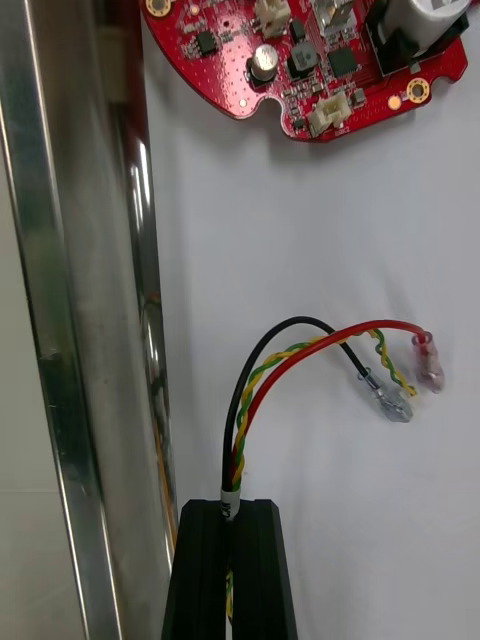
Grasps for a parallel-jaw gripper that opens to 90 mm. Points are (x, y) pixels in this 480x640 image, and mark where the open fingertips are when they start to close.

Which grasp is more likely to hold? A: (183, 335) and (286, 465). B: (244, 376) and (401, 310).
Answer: A

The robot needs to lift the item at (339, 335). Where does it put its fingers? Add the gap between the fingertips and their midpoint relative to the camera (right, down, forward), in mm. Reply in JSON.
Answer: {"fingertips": [[204, 410], [345, 322]], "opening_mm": 51, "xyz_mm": [12, 15, 119]}

